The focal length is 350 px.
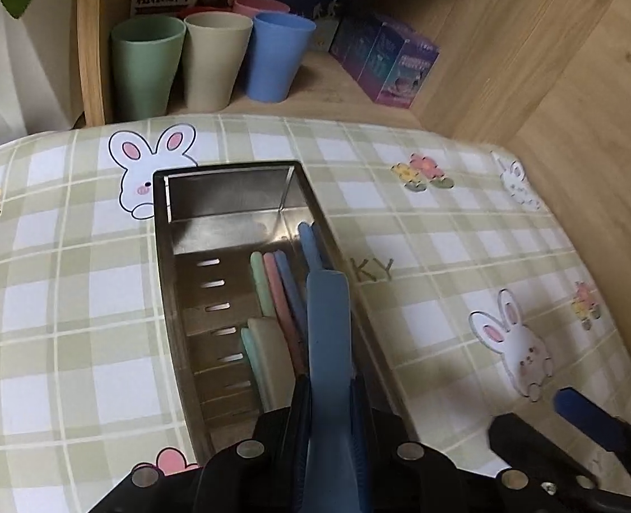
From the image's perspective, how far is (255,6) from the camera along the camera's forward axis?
33.9cm

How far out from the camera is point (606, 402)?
238mm

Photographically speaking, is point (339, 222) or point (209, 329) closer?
point (209, 329)

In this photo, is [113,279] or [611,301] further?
[611,301]

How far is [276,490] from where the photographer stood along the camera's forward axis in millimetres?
64

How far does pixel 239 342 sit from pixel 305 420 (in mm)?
101

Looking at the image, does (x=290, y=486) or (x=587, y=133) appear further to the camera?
(x=587, y=133)

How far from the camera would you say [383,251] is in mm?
258

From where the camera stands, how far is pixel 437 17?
389 mm

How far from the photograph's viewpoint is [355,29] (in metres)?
0.47

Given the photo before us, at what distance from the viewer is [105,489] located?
4.59 inches

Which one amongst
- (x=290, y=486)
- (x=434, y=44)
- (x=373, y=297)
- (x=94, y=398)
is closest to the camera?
(x=290, y=486)

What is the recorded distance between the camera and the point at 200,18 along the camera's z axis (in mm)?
285

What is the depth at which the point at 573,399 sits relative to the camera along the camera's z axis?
15.1 cm

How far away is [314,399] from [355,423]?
0.069 feet

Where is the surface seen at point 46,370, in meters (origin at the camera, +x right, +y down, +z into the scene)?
(-0.151, 0.057, 0.140)

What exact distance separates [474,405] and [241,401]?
15.3cm

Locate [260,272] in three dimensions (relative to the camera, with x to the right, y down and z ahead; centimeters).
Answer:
(-3.4, 0.9, 20.9)

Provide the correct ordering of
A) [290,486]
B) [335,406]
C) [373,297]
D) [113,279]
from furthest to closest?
[373,297] → [113,279] → [335,406] → [290,486]

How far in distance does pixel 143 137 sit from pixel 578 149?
1.674 feet

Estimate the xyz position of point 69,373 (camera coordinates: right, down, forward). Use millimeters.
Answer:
(-135, 59, 145)

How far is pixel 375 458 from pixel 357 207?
8.91 inches

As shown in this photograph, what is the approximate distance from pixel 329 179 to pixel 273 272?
0.12m
